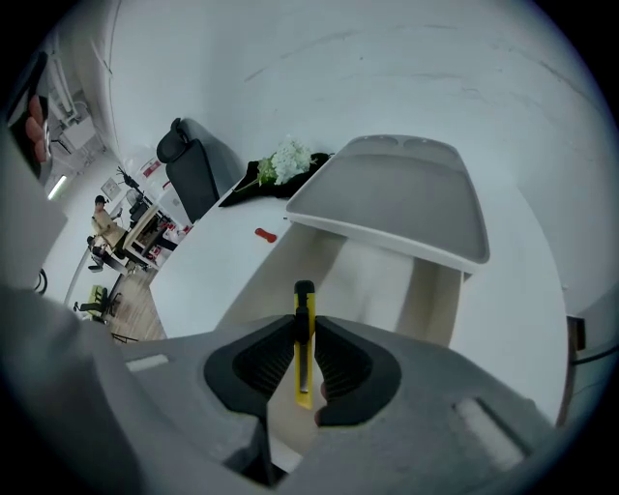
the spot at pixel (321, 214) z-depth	14 centimeters
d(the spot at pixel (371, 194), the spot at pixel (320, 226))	6 centimeters
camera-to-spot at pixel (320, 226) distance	14 centimeters
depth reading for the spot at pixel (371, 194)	14 centimeters
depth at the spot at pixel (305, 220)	14 centimeters
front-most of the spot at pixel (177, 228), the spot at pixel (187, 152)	the spot at pixel (187, 152)
